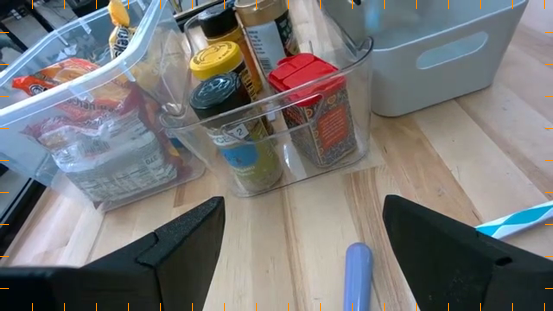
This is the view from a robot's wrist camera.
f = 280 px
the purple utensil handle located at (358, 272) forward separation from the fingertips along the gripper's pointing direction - 5.4 cm
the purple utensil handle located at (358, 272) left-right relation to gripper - right
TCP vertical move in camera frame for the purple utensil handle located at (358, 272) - down
